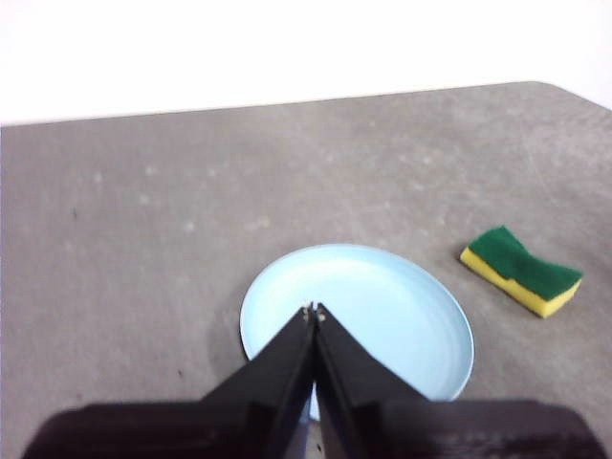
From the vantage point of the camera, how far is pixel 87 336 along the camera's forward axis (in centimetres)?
37.0

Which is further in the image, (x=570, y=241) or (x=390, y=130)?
(x=390, y=130)

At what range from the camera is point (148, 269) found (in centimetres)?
44.1

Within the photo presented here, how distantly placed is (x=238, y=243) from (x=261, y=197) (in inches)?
3.85

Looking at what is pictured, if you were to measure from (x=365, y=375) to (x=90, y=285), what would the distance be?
39.7 cm

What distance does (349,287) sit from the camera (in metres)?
0.438

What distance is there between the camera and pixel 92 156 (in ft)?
1.994

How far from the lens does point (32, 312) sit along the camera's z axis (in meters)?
0.384

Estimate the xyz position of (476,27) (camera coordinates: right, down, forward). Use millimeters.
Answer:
(341, -425, 913)

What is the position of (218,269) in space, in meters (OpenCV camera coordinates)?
(-0.098, 0.040, 0.450)

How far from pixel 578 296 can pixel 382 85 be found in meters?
0.593

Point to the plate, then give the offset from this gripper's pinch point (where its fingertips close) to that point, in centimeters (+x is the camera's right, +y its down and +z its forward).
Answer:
[382, 316], offset (6.6, 5.5, 27.9)

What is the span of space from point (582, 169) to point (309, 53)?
0.508m

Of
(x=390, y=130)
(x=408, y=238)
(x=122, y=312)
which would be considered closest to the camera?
(x=122, y=312)

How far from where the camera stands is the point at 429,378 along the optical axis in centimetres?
36.0

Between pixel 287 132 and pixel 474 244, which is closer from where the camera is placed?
pixel 474 244

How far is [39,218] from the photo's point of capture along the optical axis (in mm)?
488

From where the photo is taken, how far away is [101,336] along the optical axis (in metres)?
0.372
